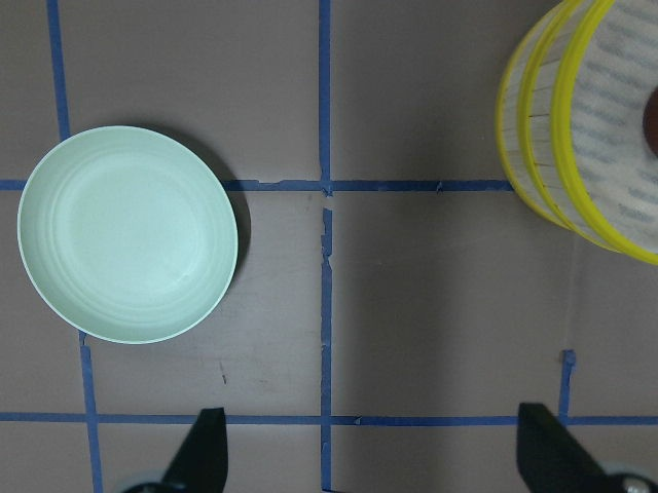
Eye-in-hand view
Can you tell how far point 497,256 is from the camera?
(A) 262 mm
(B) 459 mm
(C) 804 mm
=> B
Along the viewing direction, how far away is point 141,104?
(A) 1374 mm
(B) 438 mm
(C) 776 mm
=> B
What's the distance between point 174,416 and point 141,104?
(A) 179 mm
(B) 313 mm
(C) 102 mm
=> B
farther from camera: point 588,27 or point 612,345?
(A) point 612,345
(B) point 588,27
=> A
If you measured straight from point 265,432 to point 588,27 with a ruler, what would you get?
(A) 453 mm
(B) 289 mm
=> A
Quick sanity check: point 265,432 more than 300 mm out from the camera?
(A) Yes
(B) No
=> A
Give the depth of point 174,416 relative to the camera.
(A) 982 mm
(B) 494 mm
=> B
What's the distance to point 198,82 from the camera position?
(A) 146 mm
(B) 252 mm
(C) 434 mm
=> C
